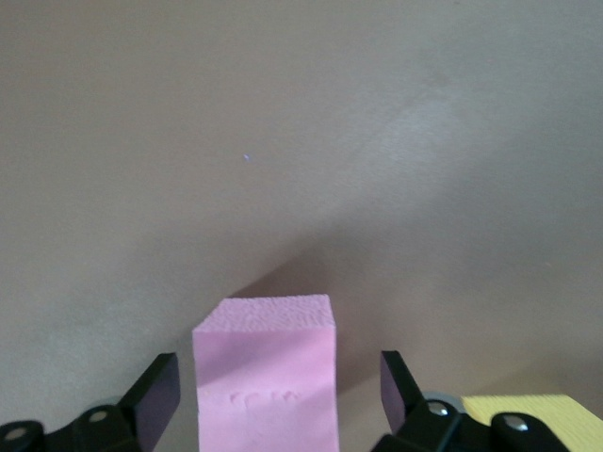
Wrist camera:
In this image, the yellow block at pixel x=570, y=421 sits on the gripper's right.
To bring the fingertips to the pink block at pixel x=265, y=350, the gripper must move 0.2 in left, 0.4 in up and 0.5 in back.
Looking through the wrist camera, the vertical separation between the gripper's forward line and the yellow block at pixel x=570, y=421 is 1.7 in down.
Measured along the approach axis, the fingertips are short of the yellow block at pixel x=570, y=421 by 0.6 in.
